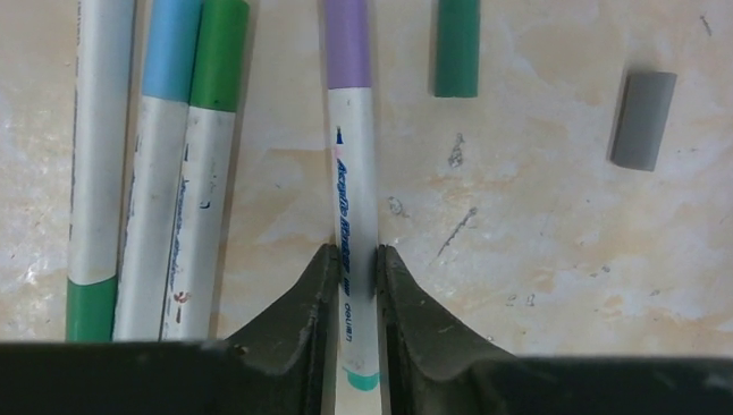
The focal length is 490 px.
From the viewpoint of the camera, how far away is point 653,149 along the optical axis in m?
0.153

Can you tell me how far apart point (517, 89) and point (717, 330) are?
4.67 inches

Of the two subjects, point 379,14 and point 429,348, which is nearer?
point 429,348

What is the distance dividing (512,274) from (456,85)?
0.066 m

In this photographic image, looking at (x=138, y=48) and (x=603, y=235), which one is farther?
(x=603, y=235)

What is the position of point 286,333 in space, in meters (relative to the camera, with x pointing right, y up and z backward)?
(-0.013, -0.021, -0.082)

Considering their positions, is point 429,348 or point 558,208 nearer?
point 429,348

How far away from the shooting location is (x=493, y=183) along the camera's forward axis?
0.512ft

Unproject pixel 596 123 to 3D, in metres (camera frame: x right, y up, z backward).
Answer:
(0.074, 0.027, -0.157)

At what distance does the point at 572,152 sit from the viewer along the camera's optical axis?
0.518ft

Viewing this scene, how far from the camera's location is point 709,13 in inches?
6.12

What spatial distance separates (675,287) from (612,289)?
25mm

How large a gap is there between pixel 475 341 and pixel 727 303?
0.152m

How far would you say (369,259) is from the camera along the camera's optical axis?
147mm

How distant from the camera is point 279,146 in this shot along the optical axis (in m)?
0.144

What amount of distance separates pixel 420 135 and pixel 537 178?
41mm

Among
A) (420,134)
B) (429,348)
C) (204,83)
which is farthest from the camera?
(420,134)

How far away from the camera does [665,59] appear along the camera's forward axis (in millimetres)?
156

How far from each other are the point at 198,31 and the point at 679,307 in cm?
18.3

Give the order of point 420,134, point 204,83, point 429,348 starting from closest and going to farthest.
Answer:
point 429,348
point 204,83
point 420,134

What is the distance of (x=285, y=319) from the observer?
0.089 m

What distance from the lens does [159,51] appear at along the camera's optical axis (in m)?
0.125

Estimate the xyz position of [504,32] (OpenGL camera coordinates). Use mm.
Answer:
(42, 53, -147)
